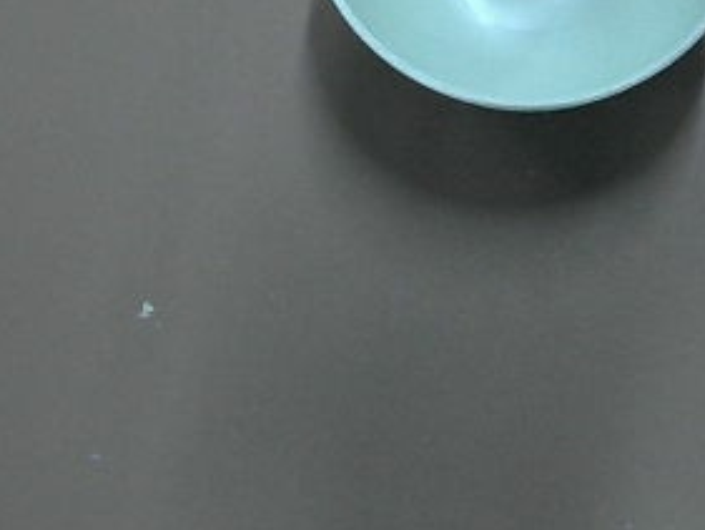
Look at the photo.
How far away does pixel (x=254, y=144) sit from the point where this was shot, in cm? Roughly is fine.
Close to 40 cm.
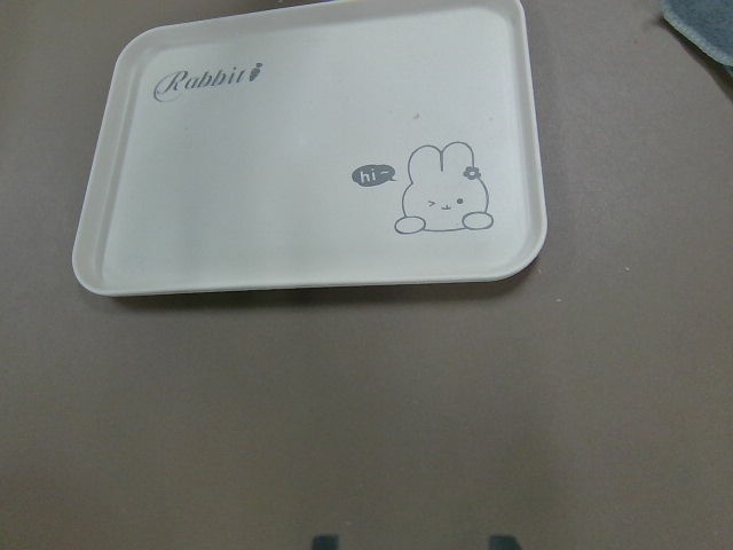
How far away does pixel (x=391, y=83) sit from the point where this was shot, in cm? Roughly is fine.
Close to 37 cm.
